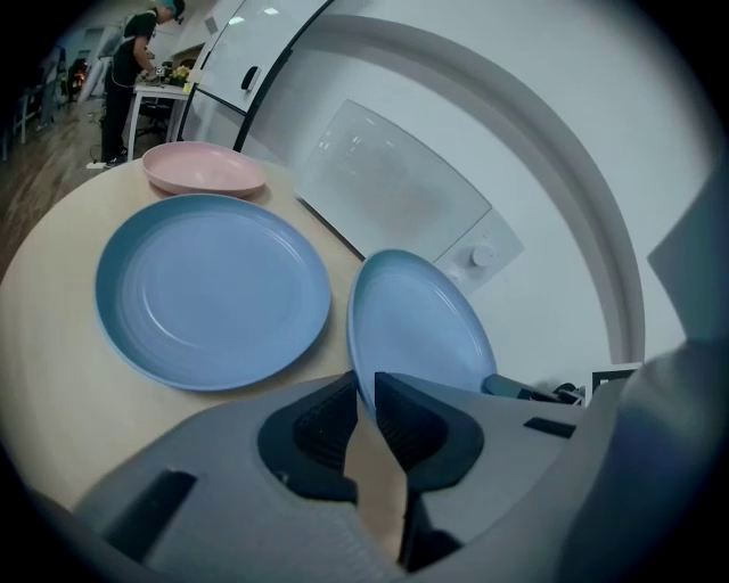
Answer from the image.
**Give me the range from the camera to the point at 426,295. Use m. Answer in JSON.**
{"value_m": 0.208}

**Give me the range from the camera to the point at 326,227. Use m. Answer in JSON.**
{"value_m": 0.383}

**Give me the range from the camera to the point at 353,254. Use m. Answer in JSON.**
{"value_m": 0.377}

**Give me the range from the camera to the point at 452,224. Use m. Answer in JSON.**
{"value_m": 0.272}

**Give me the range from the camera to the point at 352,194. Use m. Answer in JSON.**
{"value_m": 0.321}

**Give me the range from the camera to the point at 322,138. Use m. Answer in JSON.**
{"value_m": 0.293}

